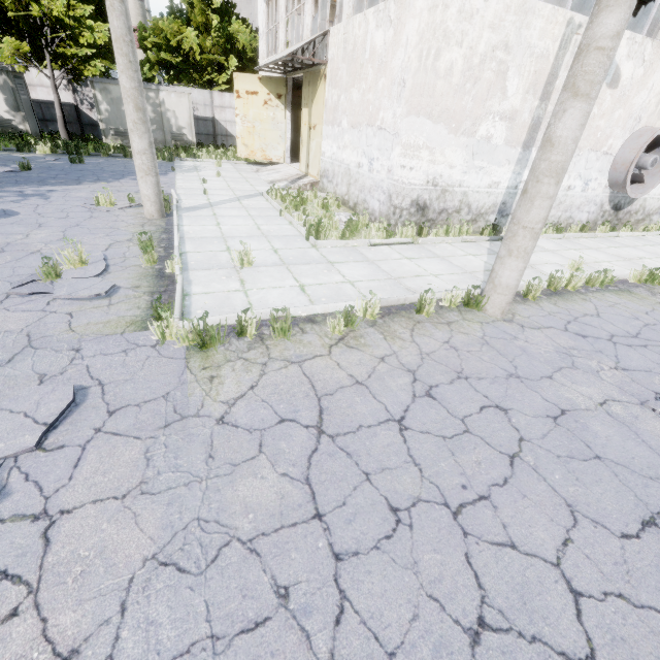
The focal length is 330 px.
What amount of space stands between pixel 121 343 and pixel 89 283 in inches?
76.8

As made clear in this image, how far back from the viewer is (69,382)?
11.5ft

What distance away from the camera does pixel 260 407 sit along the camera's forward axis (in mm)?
3445

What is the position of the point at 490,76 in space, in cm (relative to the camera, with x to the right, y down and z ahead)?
(392, -619, 807)

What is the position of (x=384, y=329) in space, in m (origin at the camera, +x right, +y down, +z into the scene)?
(0.82, -0.01, 5.02)

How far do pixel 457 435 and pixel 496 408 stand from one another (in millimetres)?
740

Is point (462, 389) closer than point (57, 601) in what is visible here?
No

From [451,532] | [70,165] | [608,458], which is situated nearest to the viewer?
[451,532]

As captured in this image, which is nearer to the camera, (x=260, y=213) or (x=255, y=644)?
(x=255, y=644)

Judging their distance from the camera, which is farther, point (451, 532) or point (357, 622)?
point (451, 532)

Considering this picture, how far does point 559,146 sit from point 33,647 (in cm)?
680

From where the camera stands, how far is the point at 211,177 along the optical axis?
48.3 ft

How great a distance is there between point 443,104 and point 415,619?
9.66 m

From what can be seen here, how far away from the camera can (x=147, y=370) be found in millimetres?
3760

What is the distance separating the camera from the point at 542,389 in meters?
4.15

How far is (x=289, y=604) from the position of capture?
2.07 m

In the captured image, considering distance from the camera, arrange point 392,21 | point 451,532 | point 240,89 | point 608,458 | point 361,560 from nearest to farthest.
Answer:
point 361,560
point 451,532
point 608,458
point 392,21
point 240,89

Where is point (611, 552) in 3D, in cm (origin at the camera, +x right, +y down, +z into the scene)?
(216, 171, 253)

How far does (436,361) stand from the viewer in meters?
4.45

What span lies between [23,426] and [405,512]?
339 centimetres

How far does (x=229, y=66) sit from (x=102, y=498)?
31.0 metres

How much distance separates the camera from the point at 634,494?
9.80 feet

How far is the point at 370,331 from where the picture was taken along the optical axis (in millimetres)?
4938
